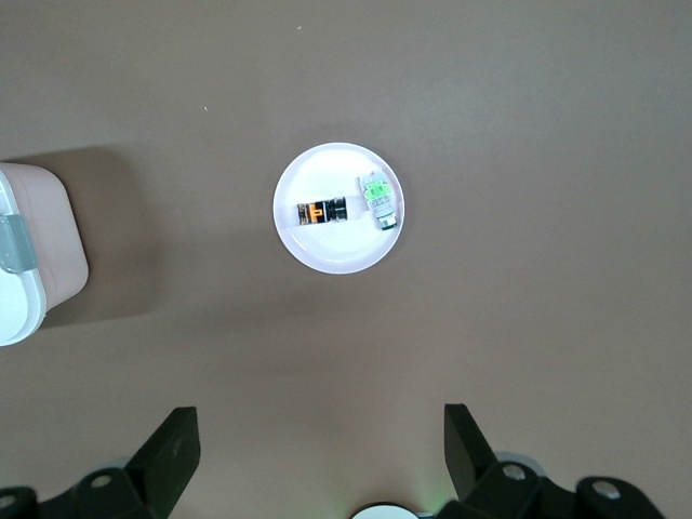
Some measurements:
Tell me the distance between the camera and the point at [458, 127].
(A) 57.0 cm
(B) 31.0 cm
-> (A) 57.0 cm
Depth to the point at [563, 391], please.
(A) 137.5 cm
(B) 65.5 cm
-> (B) 65.5 cm
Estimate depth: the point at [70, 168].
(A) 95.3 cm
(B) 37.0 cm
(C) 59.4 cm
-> (C) 59.4 cm
